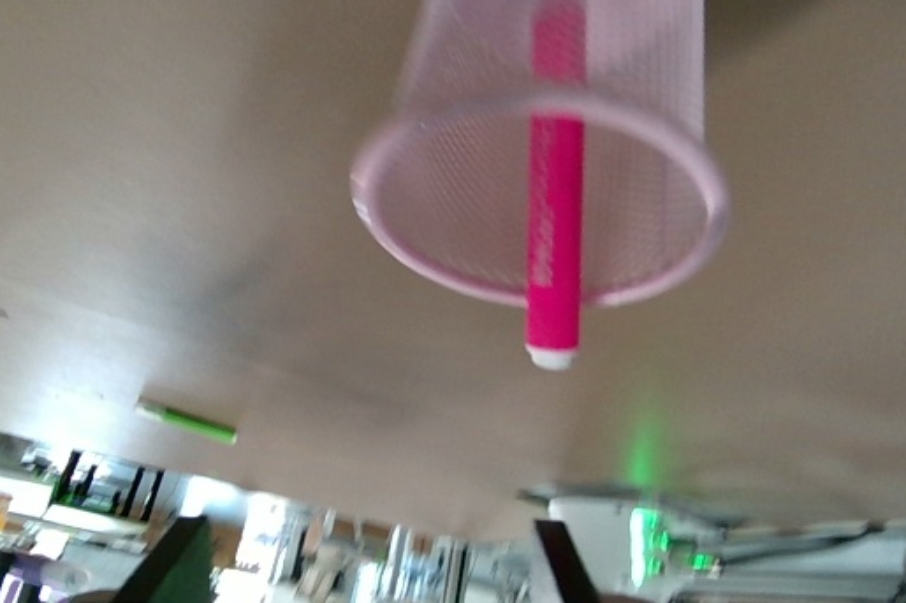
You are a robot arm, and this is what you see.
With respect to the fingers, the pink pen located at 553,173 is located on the right.
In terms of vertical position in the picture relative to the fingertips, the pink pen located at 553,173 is further up.
